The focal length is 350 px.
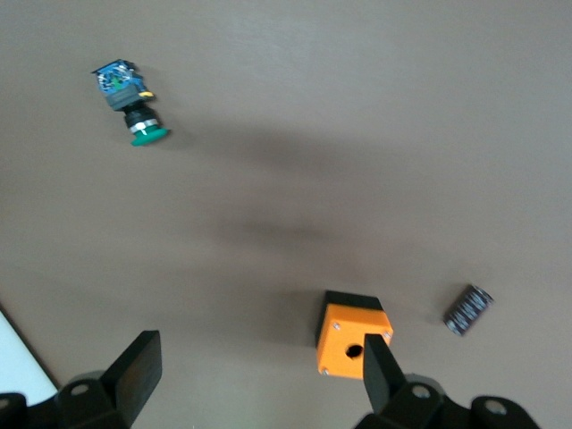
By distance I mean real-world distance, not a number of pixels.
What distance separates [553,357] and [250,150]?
1.666 feet

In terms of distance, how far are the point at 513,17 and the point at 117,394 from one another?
43.6cm

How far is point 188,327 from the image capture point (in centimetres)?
46.1

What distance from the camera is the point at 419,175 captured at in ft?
1.282

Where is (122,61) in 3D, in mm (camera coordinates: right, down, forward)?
(-159, -149, 329)

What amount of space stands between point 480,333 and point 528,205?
187 millimetres

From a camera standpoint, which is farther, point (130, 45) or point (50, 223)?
point (50, 223)

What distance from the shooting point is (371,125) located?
37.1cm

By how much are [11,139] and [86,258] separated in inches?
6.08

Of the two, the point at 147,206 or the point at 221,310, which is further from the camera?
the point at 221,310

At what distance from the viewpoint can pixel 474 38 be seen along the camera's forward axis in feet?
1.121

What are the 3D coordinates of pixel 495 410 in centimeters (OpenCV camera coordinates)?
(5.7, 5.3, 9.4)

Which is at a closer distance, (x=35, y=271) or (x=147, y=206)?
(x=147, y=206)

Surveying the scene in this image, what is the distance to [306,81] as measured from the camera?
355mm

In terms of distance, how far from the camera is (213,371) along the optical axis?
489 millimetres

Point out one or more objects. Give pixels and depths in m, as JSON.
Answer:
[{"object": "orange box", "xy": [350, 344], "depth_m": 0.397}, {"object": "button", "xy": [130, 100], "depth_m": 0.334}]

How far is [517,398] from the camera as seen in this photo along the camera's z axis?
0.512 m

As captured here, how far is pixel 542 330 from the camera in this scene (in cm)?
46.8
